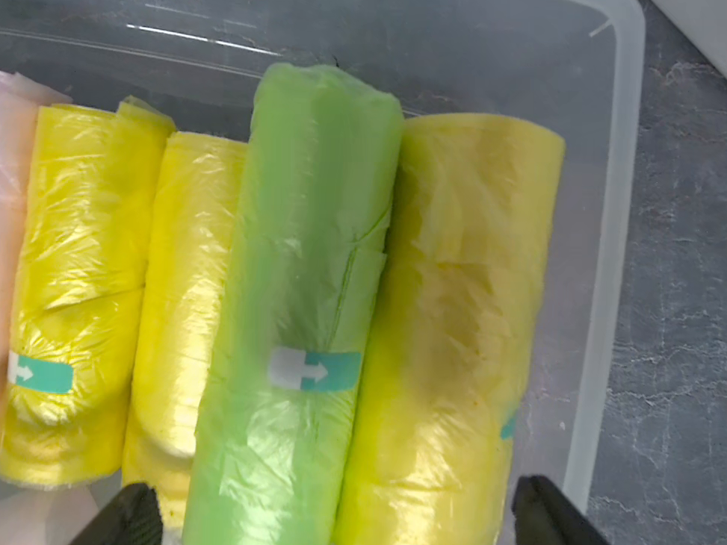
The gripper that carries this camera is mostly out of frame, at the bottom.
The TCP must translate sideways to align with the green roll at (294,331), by 0.5 in left.
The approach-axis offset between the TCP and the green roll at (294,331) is 2.0 in.
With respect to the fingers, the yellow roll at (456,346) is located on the right.
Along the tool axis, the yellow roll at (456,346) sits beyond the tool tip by 2.1 in.
